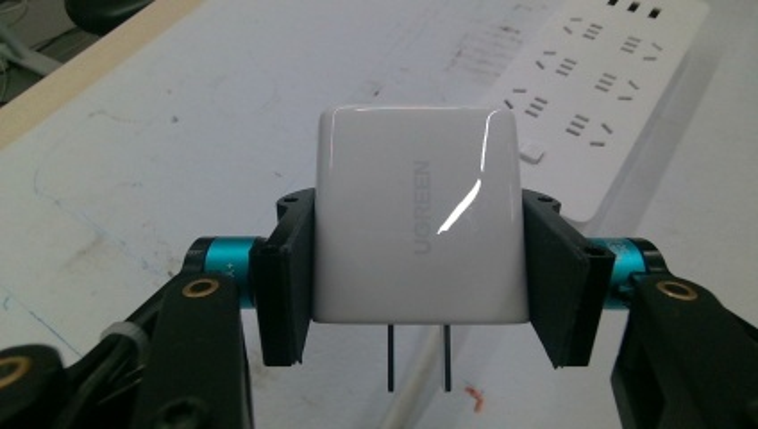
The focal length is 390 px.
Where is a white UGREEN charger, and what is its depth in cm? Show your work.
Position in the image: (419, 220)
Opposite edges: (420, 322), (424, 107)
Size in the image = √((424 − 420)² + (322 − 107)²) = 215 px
Real size ≈ 5.4 cm
Distance = focal length × real size ÷ size in the image = 390 × 5.4 ÷ 215 = 9.8 cm
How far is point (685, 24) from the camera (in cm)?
25.7
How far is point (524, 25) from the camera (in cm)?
31.2
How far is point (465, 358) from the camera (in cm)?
18.9
